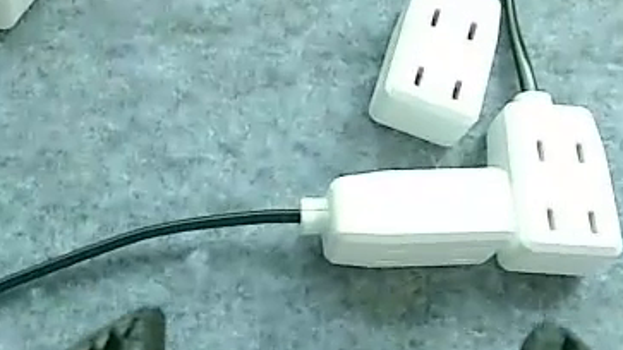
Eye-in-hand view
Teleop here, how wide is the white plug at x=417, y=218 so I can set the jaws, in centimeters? 2.8cm.
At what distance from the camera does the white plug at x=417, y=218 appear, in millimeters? 207mm.
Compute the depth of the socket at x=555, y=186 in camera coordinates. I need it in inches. 8.6in.
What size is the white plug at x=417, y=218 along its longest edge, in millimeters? 56mm.
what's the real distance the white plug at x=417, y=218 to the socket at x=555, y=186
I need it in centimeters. 4.3cm.
